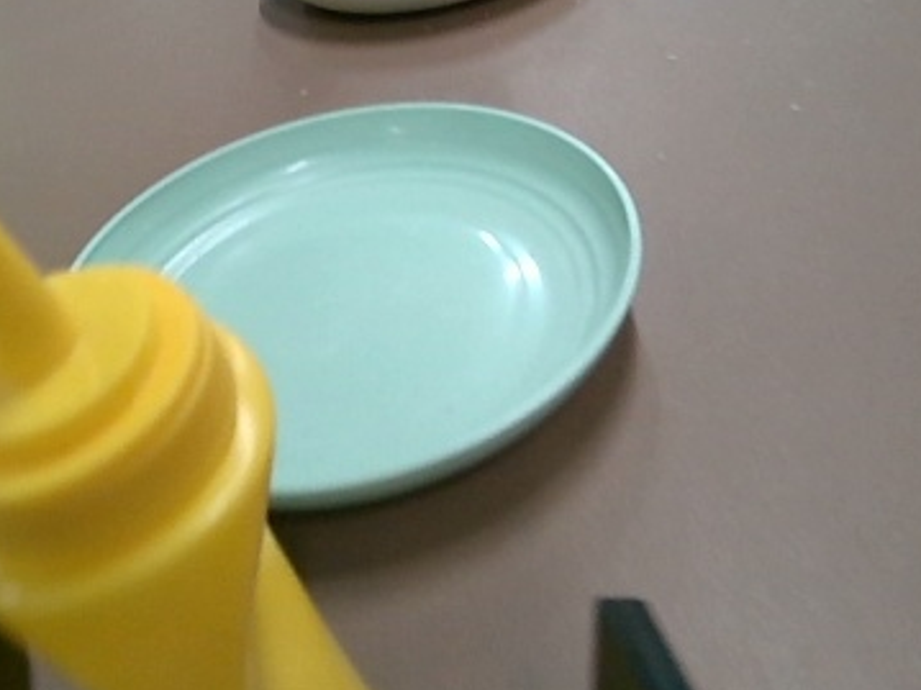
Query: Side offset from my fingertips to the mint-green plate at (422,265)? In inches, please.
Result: Right 1.0 inches
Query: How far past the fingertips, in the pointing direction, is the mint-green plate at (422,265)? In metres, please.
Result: 0.196 metres
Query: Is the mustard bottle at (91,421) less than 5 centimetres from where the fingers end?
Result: No
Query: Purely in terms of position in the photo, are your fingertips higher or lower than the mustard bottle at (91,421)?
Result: Lower
